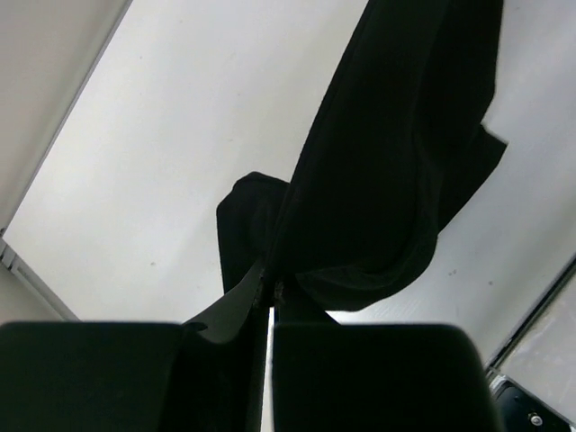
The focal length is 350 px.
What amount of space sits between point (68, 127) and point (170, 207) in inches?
9.56

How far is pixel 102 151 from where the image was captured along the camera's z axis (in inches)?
21.89

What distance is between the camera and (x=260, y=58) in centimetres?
48.5

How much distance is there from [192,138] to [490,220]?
15.81 inches

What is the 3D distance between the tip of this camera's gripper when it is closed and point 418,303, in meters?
0.316

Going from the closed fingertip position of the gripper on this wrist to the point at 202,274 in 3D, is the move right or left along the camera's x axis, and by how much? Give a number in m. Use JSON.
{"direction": "left", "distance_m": 0.114}

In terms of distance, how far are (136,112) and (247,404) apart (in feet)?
1.843

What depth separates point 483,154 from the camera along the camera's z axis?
15.40 inches

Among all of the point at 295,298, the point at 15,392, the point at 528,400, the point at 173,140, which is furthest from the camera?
the point at 173,140

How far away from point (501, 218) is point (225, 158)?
35.1cm

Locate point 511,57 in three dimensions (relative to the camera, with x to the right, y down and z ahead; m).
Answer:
(0.253, -0.183, 0.395)

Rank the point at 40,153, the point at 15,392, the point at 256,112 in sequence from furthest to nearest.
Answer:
the point at 40,153
the point at 256,112
the point at 15,392

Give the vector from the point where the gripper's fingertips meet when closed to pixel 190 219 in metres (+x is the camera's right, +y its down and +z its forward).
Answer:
(-0.133, -0.017, 0.354)

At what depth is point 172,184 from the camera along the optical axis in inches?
20.28

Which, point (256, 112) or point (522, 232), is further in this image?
point (256, 112)

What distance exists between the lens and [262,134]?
47.8cm

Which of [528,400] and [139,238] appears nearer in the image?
[528,400]

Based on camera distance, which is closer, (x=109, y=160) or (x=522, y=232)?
(x=522, y=232)

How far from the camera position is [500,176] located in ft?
1.287

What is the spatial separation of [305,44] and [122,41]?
303mm

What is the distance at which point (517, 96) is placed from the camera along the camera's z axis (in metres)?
0.392

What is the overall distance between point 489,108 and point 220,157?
33.9cm

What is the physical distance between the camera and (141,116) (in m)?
0.537

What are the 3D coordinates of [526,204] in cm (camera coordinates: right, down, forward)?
(26.2, -1.6, 38.4)

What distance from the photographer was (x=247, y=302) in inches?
3.64

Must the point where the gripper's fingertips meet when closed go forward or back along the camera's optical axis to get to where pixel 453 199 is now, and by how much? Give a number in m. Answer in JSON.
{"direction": "forward", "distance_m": 0.249}

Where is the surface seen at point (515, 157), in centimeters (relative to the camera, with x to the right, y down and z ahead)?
(25.3, -6.9, 38.9)
